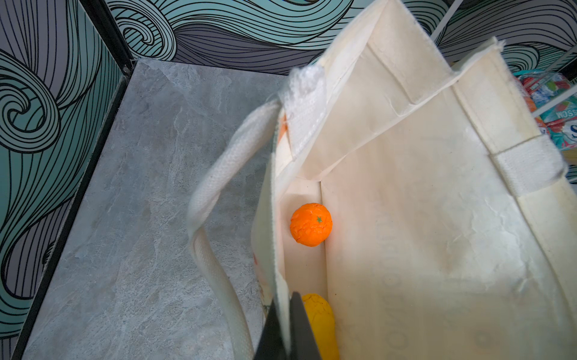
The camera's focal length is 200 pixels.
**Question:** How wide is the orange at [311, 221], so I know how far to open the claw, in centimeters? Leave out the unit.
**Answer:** 7.0

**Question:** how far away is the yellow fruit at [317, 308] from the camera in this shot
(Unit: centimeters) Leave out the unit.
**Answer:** 28.6

